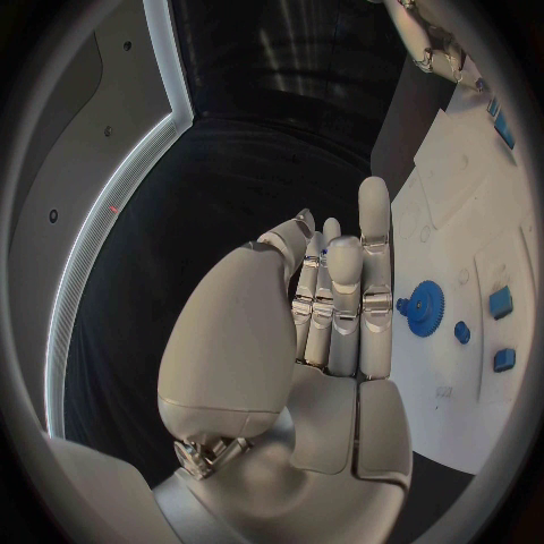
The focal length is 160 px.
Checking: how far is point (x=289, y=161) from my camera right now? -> 0.817 m.
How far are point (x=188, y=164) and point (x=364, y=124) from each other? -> 1.254 m.
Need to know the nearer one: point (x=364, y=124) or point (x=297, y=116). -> Point (x=364, y=124).
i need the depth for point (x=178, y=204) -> 0.774 m.
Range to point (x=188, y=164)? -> 0.895 m.
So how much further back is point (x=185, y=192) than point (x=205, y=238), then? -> 0.123 m.
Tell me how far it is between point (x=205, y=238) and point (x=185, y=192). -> 0.366 m.
